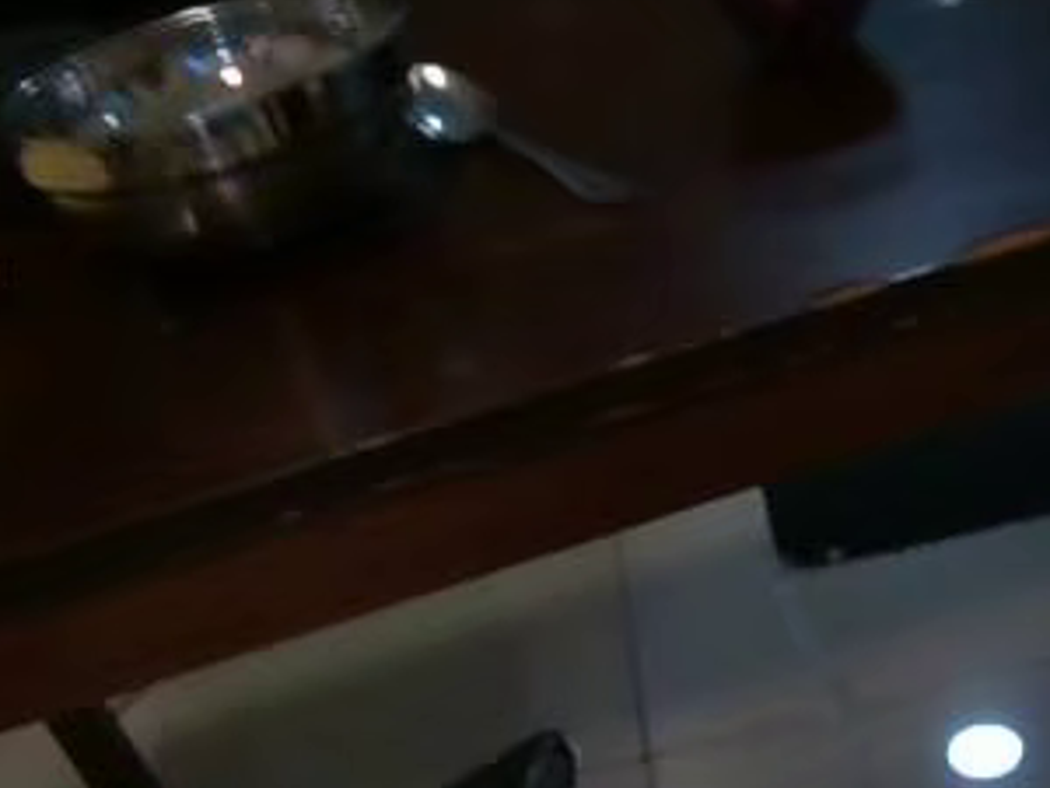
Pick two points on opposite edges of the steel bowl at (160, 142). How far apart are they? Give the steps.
True size ≈ 14.6 cm
Edges: (23, 177), (404, 82)
Size in pixels = √((404 - 23)² + (177 - 82)²) = 393 px
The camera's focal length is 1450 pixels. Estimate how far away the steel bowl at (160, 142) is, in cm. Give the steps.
Depth = focal length · true size / size in pixels = 1450 · 14.6 / 393 = 53.9 cm
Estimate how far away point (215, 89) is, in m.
0.596
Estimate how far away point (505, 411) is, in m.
0.447
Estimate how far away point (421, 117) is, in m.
0.622
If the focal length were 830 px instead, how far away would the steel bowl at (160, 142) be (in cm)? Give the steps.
Depth = focal length · true size / size in pixels = 830 · 14.6 / 393 = 30.8 cm
